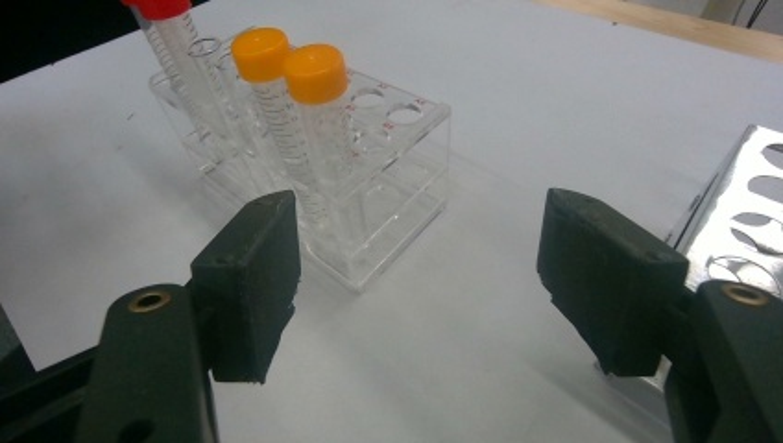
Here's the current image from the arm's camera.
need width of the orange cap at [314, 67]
about 1.9 centimeters
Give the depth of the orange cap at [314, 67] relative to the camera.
about 13.0 centimeters
